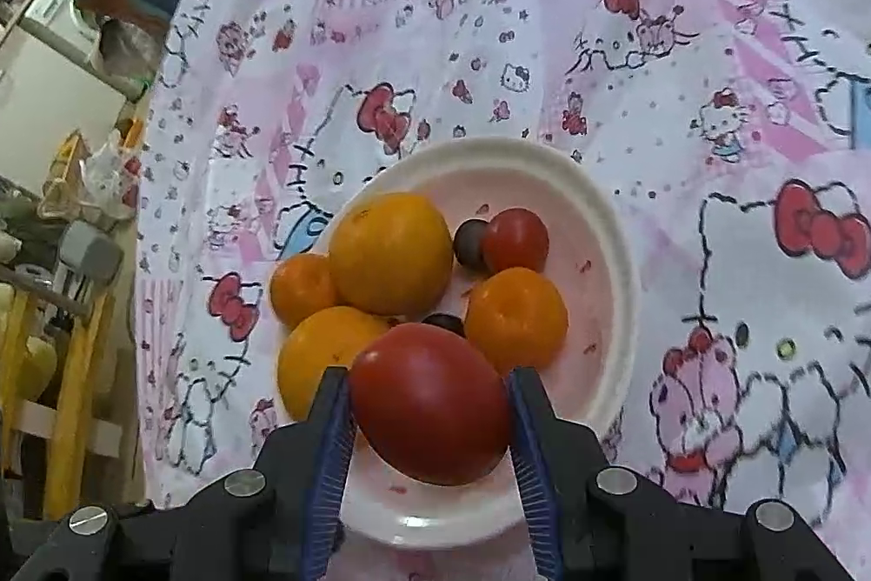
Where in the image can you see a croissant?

I can't find the croissant in this picture.

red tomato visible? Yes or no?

yes

